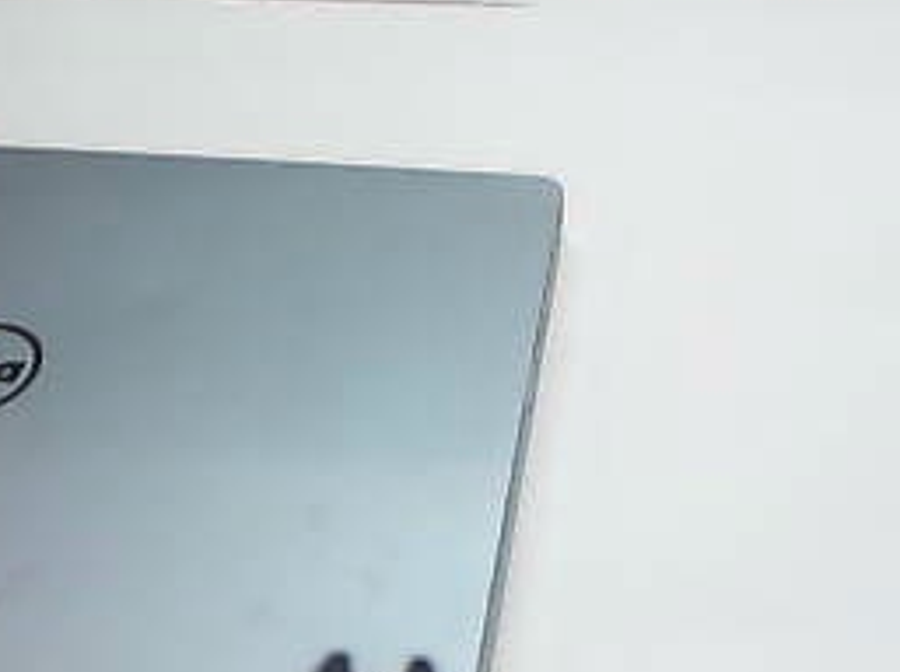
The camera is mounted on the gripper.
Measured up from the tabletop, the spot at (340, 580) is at two centimetres.
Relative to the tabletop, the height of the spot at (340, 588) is two centimetres.
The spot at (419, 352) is two centimetres above the tabletop.
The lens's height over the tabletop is thirty-three centimetres.
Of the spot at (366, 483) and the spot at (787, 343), the spot at (366, 483) is higher.
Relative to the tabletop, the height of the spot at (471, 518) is two centimetres.
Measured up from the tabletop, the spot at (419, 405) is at two centimetres.
